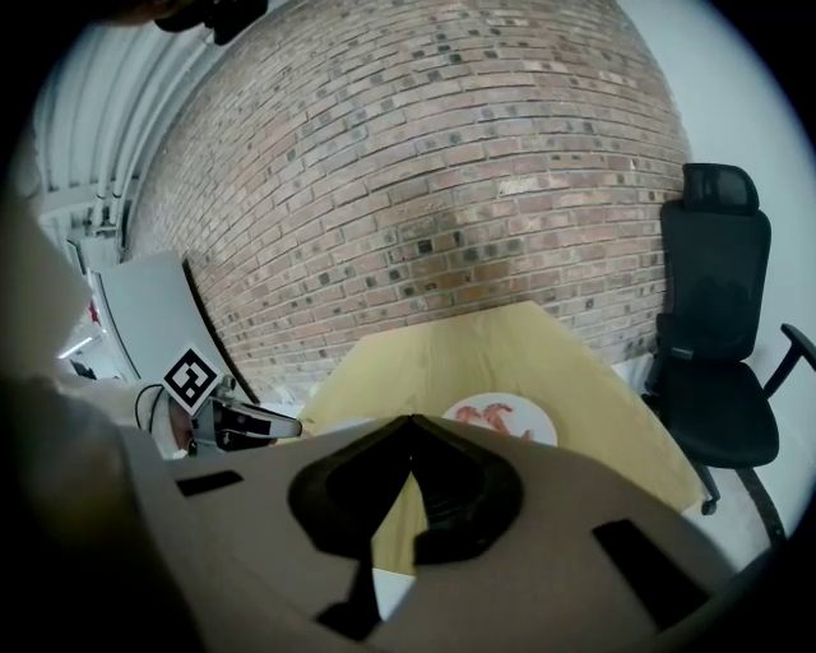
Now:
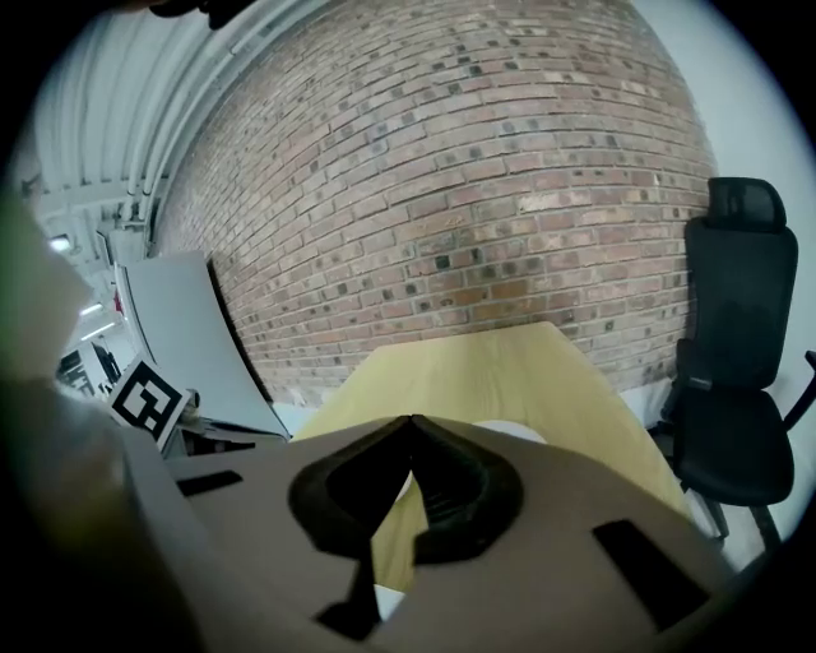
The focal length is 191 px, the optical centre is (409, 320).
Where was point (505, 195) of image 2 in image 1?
[485, 179]
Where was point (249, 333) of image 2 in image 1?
[229, 333]
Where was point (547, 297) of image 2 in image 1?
[528, 278]
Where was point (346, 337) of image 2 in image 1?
[330, 328]
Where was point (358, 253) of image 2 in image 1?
[339, 241]
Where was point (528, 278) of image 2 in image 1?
[509, 260]
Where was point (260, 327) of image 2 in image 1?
[241, 325]
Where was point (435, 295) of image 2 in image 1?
[419, 280]
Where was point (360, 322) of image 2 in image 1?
[344, 311]
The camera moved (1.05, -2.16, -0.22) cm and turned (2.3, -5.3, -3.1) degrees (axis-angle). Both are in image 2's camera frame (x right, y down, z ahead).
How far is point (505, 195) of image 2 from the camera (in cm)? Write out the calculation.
Same point in image 1: (485, 179)
Lens distortion: too large to triangulate
Estimated depth ≈ 45.3 cm
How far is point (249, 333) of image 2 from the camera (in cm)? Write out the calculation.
Same point in image 1: (229, 333)
Lens distortion: too large to triangulate
Estimated depth ≈ 99.7 cm
